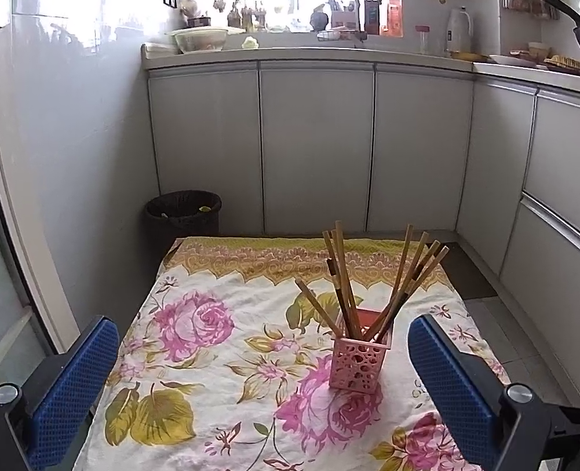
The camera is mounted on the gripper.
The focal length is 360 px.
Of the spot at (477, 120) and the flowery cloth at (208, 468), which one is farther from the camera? the spot at (477, 120)
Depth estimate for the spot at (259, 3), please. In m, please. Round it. 1.51 meters
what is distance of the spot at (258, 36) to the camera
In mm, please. 1554 millimeters
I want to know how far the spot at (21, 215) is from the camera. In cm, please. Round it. 38 centimeters
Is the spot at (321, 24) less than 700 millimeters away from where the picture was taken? no
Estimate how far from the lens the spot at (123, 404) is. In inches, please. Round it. 17 inches
